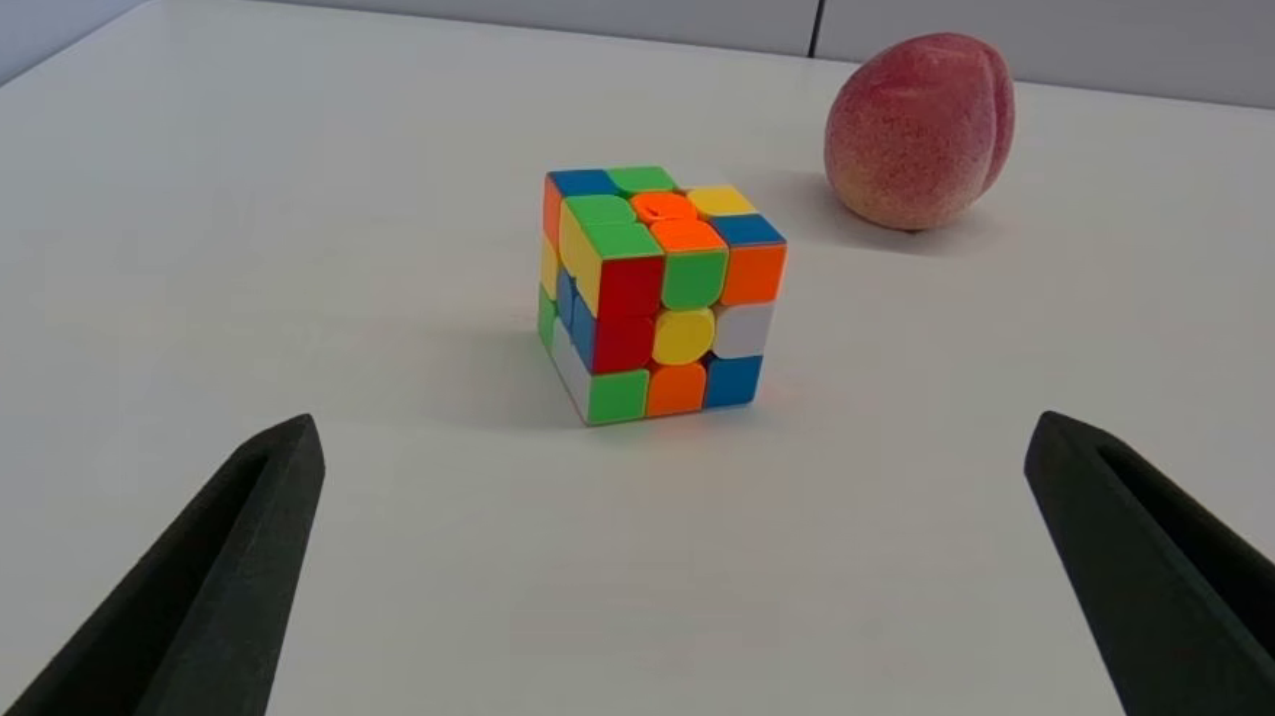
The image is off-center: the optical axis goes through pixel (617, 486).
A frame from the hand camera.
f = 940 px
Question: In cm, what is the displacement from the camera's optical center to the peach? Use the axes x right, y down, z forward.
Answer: 11.6, -14.1, 35.5

